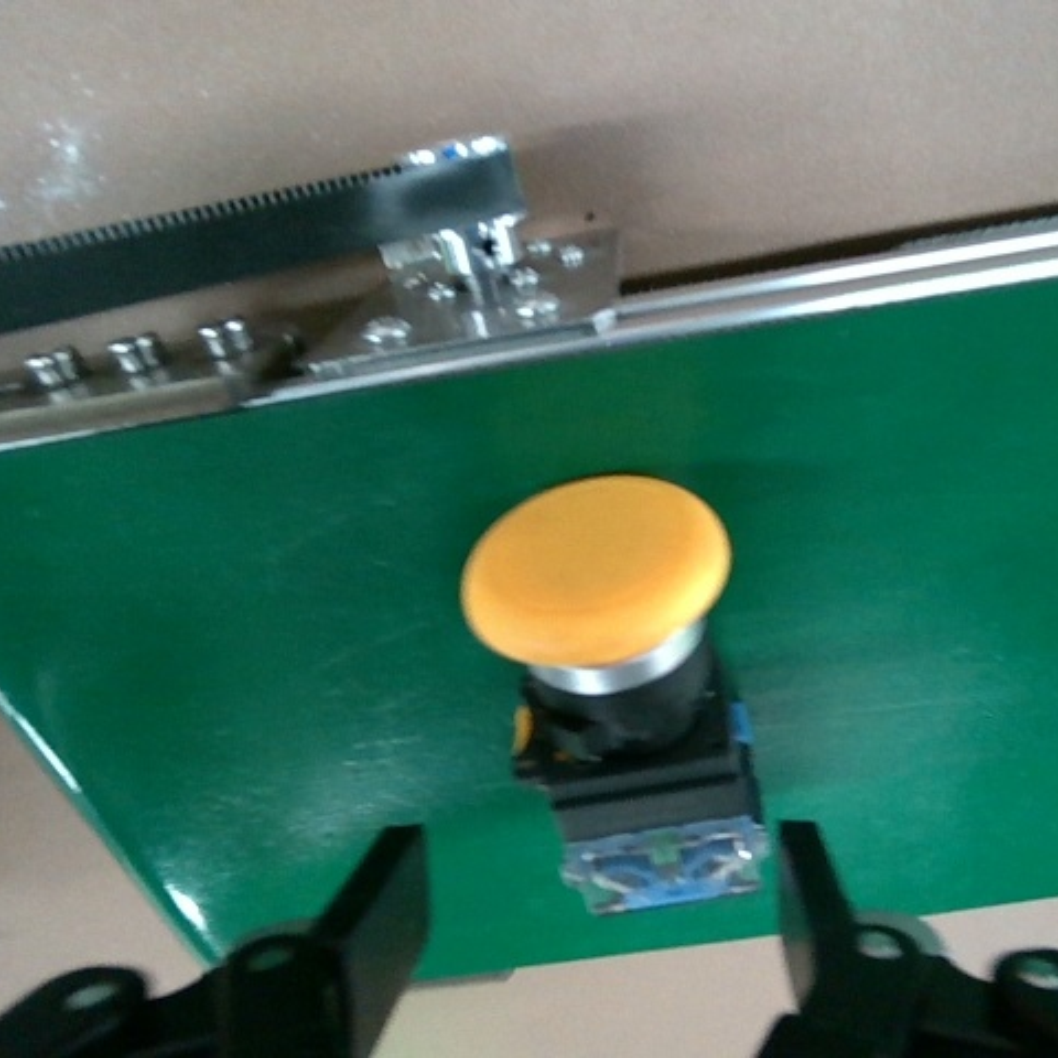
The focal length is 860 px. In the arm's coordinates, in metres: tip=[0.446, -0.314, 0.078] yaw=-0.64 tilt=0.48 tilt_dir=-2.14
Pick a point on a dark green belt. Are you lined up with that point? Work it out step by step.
Dark green belt: pixel (1048, 554)
Where the gripper would land: (603, 861)
Gap right in the picture ≈ 0.080 m
Gap up in the picture ≈ 0.058 m
Picture right, in the arm's axes = (cos(yaw), sin(yaw)) = (cos(-0.64), sin(-0.64)) = (0.802, -0.597)
Picture up, in the arm's axes = (-sin(yaw), cos(yaw)) = (0.597, 0.802)
Move = gap right × picture right + gap up × picture up = 0.080 × (0.802, -0.597) + 0.058 × (0.597, 0.802) = (0.099, -0.001) m
Goal = tip + move = (0.446, -0.314) + (0.099, -0.001) = (0.545, -0.315) m
Distance to move = √(0.099² + (-0.001)²) = 0.099 m
Lined up (within 0.02 m)? 0.099 ≥ 0.02, so no
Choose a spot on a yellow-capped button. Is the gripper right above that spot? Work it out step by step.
Yellow-capped button: pixel (600, 578)
Where the gripper would land: (603, 861)
Gap right in the picture ≈ 0.003 m
Gap up in the picture ≈ 0.070 m
Picture right, in the arm's axes = (cos(yaw), sin(yaw)) = (cos(-0.64), sin(-0.64)) = (0.802, -0.597)
Picture up, in the arm's axes = (-sin(yaw), cos(yaw)) = (0.597, 0.802)
Move = gap right × picture right + gap up × picture up = 0.003 × (0.802, -0.597) + 0.070 × (0.597, 0.802) = (0.044, 0.054) m
Goal = tip + move = (0.446, -0.314) + (0.044, 0.054) = (0.490, -0.260) m
Distance to move = √(0.044² + 0.054²) = 0.070 m
Lined up (within 0.02 m)? 0.070 ≥ 0.02, so no
